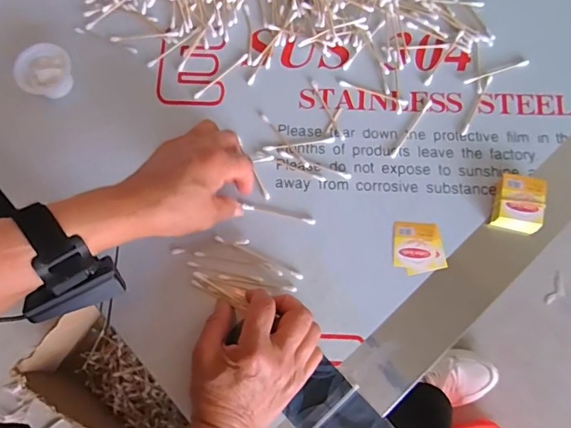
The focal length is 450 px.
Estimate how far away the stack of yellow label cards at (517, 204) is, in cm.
42.4
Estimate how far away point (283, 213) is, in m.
0.430
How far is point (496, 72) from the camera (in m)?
0.461
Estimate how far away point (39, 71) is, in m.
0.439
